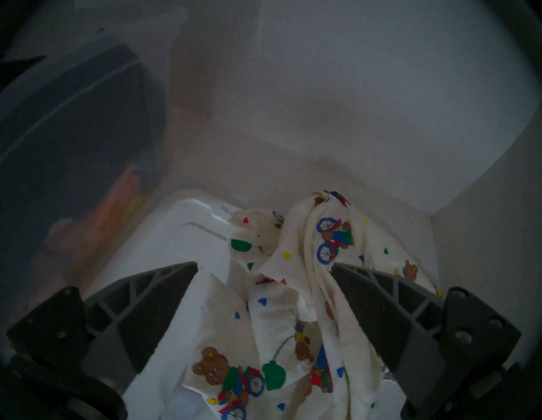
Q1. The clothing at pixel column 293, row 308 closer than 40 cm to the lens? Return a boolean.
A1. True

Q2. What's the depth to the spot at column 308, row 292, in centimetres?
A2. Close to 20.5 cm.

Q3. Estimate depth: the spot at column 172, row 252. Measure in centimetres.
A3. 25.5 cm or so.

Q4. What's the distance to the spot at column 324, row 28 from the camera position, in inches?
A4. It's 10.1 in away.

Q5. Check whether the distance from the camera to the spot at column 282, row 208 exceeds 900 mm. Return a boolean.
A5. False

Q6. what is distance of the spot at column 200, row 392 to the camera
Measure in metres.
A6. It's about 0.126 m away.

